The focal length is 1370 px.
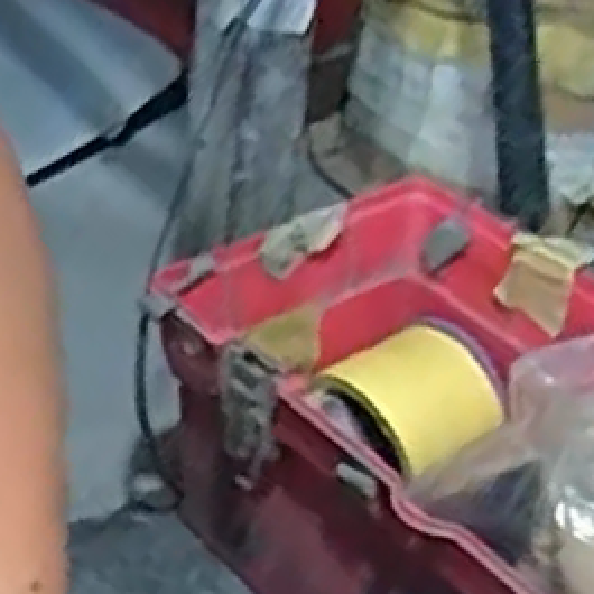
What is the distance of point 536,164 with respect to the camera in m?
1.026

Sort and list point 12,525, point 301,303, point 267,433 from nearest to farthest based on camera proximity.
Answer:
point 12,525
point 267,433
point 301,303

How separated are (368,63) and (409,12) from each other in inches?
3.28

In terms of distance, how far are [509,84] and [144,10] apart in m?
0.437

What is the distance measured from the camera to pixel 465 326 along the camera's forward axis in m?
0.814

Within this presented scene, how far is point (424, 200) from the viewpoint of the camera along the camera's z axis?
32.35 inches

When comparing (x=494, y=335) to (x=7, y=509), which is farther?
(x=494, y=335)

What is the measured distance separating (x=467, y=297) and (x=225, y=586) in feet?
0.750

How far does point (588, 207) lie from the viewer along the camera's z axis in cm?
108.5

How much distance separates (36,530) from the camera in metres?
0.371

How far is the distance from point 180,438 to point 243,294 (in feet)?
0.311

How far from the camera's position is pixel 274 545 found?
71.7 centimetres

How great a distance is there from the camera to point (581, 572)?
53.9 cm

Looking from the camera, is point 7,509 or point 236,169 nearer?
point 7,509

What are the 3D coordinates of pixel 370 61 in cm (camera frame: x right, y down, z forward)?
(6.3, -20.1, 118.4)

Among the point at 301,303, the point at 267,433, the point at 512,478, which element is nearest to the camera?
the point at 512,478

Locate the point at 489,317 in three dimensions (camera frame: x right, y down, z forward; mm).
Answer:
(114, 12, 812)

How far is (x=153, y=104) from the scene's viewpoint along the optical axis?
49.03 inches

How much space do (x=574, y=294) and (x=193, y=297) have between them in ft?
0.679

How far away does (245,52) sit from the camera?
0.793 metres

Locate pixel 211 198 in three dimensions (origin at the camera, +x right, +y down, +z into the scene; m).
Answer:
(-0.053, -0.061, 0.851)

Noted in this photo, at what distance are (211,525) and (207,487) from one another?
2.2cm
